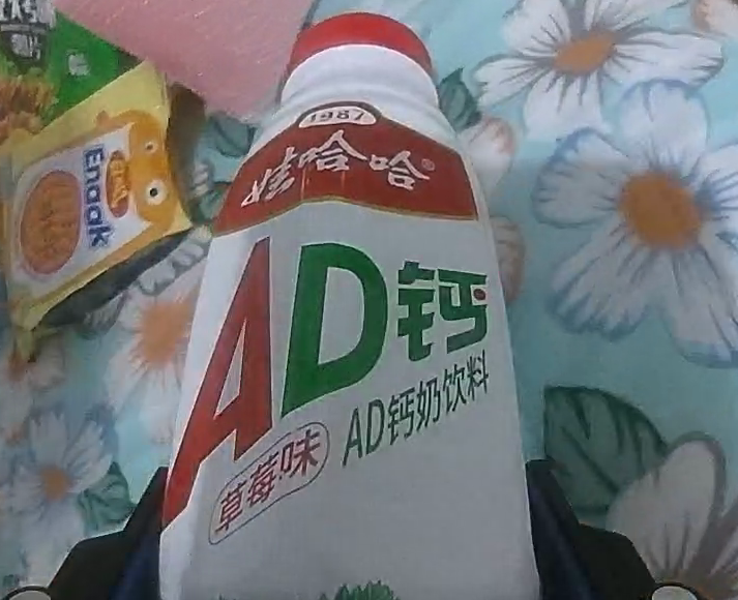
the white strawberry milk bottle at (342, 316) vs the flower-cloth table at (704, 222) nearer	the white strawberry milk bottle
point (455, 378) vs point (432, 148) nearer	point (455, 378)
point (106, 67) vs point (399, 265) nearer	point (399, 265)
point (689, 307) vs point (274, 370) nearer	point (274, 370)
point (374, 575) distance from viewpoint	80 mm
